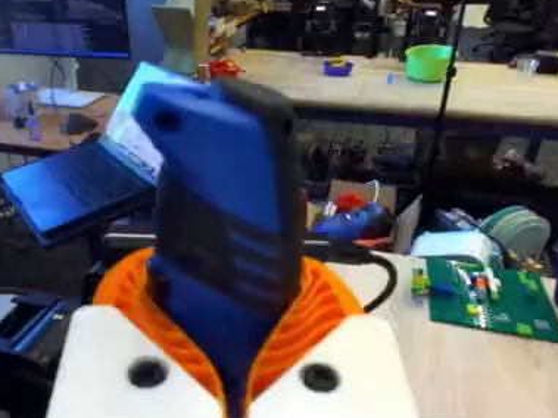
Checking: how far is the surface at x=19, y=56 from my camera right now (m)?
The depth of the surface at x=19, y=56 is 2.902 m.

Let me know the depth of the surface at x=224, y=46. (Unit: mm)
The surface at x=224, y=46 has a depth from the camera of 2734 mm.

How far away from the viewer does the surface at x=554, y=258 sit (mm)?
From the lens, the surface at x=554, y=258 is about 2101 mm away.

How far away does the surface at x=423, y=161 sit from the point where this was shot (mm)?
In this image, the depth of the surface at x=423, y=161 is roughly 2876 mm.

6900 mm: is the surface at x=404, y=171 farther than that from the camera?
No

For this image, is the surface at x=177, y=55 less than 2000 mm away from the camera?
No

